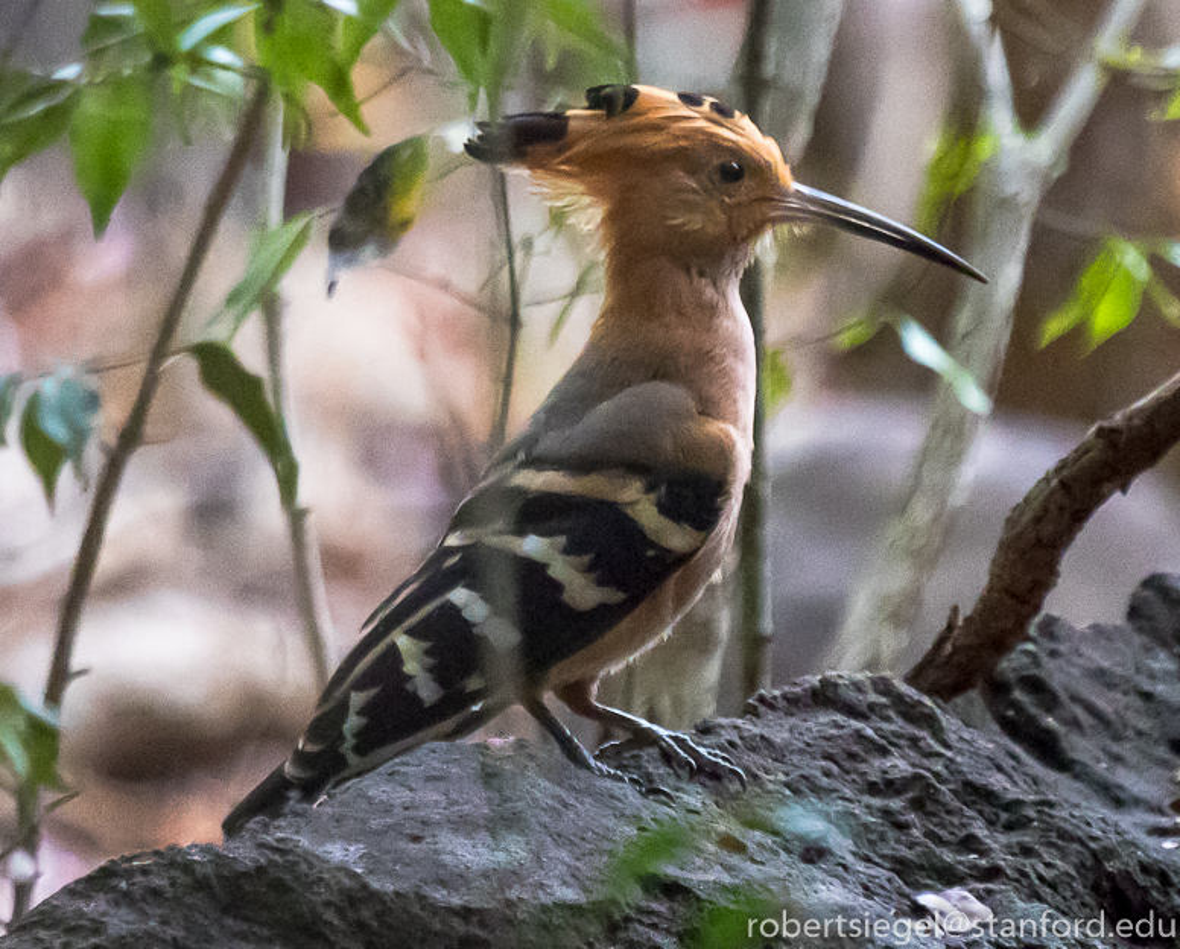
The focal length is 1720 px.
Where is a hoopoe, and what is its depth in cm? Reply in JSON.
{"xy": [589, 450], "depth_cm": 43.7}
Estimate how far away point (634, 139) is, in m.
0.441
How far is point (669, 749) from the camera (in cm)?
45.5
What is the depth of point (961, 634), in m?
0.551
